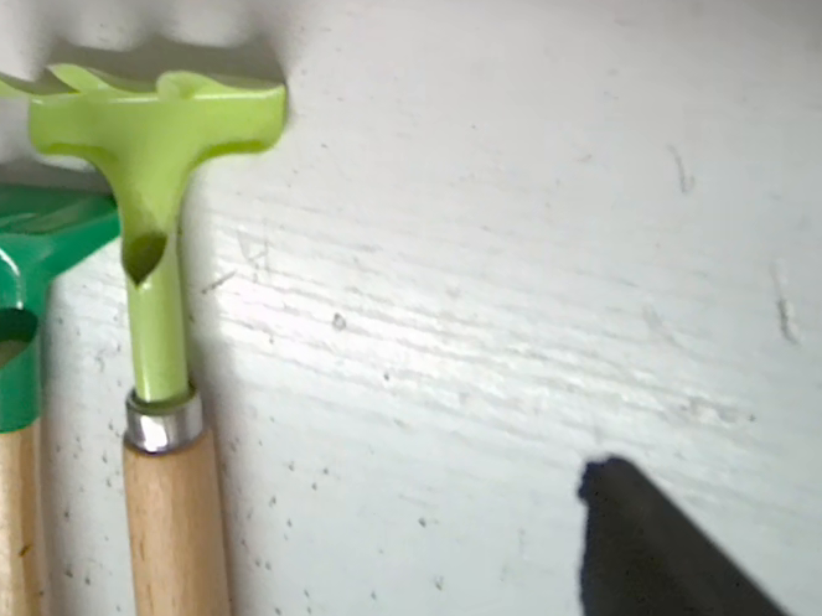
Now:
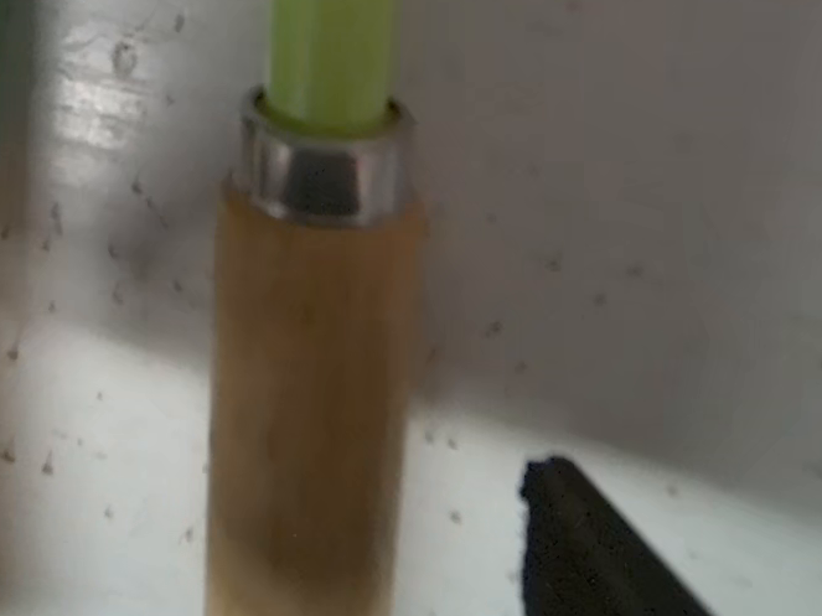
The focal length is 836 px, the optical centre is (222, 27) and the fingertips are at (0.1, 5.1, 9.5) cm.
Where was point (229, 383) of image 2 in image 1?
[134, 523]
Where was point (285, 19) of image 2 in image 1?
[137, 358]
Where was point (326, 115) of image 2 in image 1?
[159, 398]
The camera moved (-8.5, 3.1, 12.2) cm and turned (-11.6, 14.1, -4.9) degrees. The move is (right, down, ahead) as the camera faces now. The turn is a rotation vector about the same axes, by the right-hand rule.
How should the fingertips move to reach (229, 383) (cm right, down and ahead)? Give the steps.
Match in image 1: (134, 523)
Lens distortion: small
Corrected for the turn = (134, 523) rotated by (11.6, -14.1, 4.9) degrees = (-100, 321)
Shift in x = -100 - 229 = -329 px
Pixels from centre = -100 - 222 = -322 px
Depth = (focal length * move right - pixels from centre * move ahead) / shift = (836 * (-8.5) - (-322) * 12.2) / (-329) = (-7106 - (-3928.4)) / (-329) = -3177.6 / (-329) = 9.7 cm
Right of the camera ≈ 0.1 cm
Down from the camera ≈ 3.8 cm
Offset = (right, down, depth) - fingertips = (0.1, 3.8, 9.7) - (0.1, 5.1, 9.5) = (0.0, -1.3, 0.2) cm
Between the fingers? maybe
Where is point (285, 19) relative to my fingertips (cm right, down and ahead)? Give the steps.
Match in image 1: (137, 358)
Lens distortion: small
Corrected for the turn = (137, 358) rotated by (11.6, -14.1, 4.9) degrees = (-91, 170)
Shift in x = -91 - 285 = -376 px
Pixels from centre = -91 - 222 = -313 px
Depth = (focal length * move right - pixels from centre * move ahead) / shift = (836 * (-8.5) - (-313) * 12.2) / (-376) = (-7106 - (-3818.6)) / (-376) = -3287.4 / (-376) = 8.7 cm
Right of the camera = (x - centre x) * depth / focal length = (285 - 222) * 8.7 / 836 = 0.7 cm
Down from the camera = (y - centre y) * depth / focal length = (19 - 27) * 8.7 / 836 = -0.1 cm
Offset = (right, down, depth) - fingertips = (0.7, -0.1, 8.7) - (0.1, 5.1, 9.5) = (0.6, -5.2, -0.8) cm
Between the fingers? no
